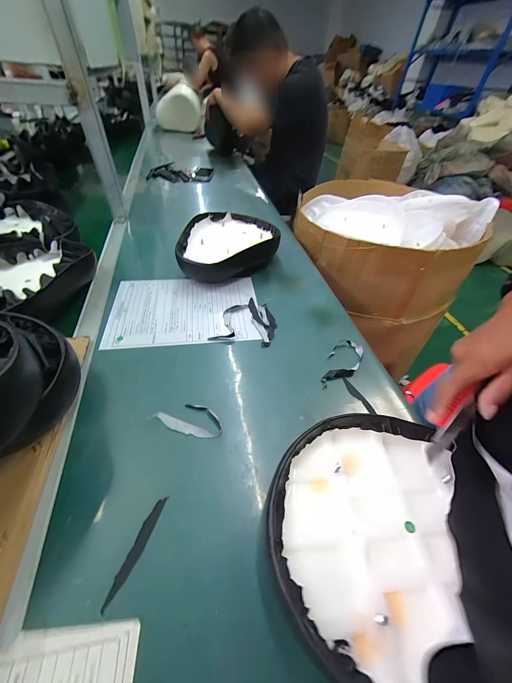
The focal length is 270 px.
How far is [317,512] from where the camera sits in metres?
0.27

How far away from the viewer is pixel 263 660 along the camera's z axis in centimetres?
23.4

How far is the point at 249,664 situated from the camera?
0.762 feet

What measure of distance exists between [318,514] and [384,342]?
0.73m

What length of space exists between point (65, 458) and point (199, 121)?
93.65 inches

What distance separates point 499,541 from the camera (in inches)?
10.21

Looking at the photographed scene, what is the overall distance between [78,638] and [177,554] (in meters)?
0.09

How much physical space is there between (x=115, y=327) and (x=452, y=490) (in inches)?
21.82

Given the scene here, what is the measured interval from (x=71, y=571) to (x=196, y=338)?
33.6 centimetres

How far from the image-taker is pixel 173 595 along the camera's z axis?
0.26 meters

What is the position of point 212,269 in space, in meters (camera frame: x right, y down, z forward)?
(-0.092, -0.154, 0.574)

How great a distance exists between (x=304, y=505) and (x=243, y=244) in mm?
568

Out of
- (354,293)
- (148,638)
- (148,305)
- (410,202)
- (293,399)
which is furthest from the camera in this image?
(410,202)

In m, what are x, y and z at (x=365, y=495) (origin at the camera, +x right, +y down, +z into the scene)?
(0.116, 0.162, 0.284)

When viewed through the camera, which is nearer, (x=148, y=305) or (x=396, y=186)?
(x=148, y=305)

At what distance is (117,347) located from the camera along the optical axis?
47.1 centimetres

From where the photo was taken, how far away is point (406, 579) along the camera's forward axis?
0.23 meters

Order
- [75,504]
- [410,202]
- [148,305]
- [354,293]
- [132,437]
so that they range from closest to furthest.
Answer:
[75,504]
[132,437]
[148,305]
[354,293]
[410,202]

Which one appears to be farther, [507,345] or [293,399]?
[293,399]

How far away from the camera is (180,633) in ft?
0.80

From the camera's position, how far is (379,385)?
449mm

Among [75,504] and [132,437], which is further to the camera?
[132,437]

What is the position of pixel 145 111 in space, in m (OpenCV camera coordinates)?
(-0.776, -1.614, 1.889)
